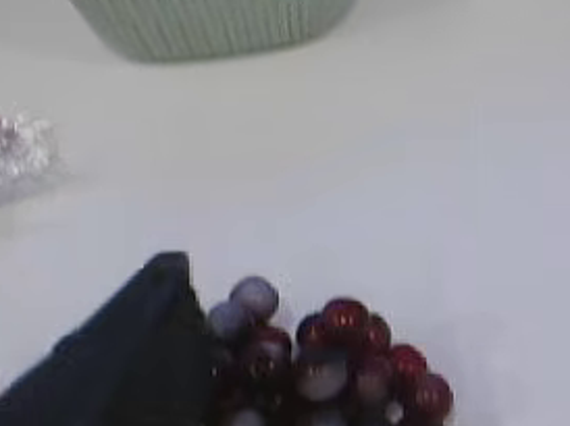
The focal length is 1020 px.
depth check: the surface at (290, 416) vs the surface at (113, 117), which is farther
the surface at (113, 117)
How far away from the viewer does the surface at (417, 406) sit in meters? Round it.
~0.37 m
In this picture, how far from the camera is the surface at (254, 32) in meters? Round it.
~0.51 m
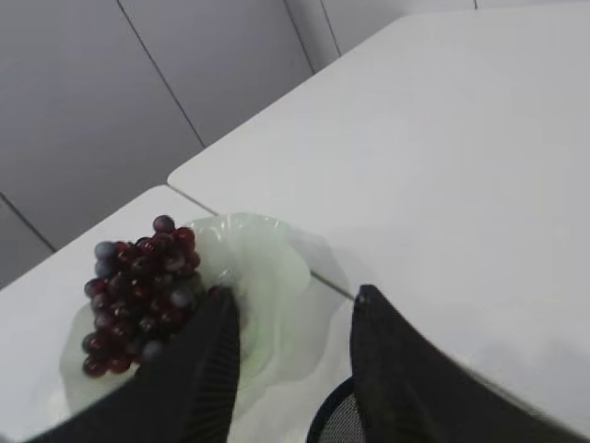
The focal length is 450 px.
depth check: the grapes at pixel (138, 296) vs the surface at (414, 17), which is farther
the surface at (414, 17)
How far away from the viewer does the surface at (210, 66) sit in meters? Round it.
~1.05 m
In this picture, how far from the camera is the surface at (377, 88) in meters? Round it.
~0.68 m
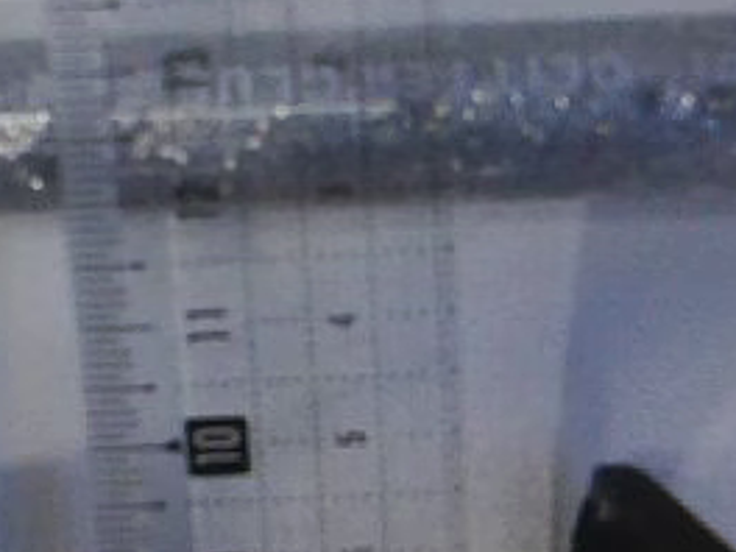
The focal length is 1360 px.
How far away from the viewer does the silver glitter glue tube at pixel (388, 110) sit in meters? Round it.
~0.11 m
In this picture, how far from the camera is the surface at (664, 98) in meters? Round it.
~0.11 m
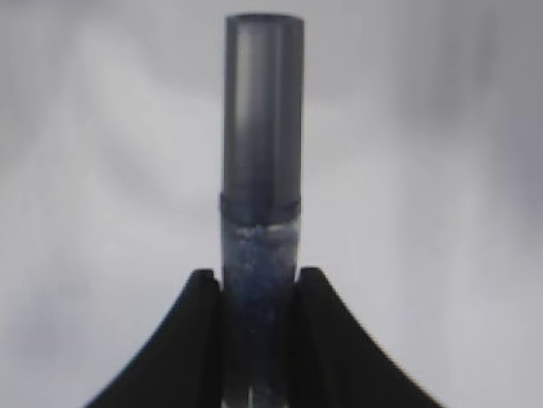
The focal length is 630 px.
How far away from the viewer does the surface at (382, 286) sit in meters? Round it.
~0.22 m
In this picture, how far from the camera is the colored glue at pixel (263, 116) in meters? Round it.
~0.09 m
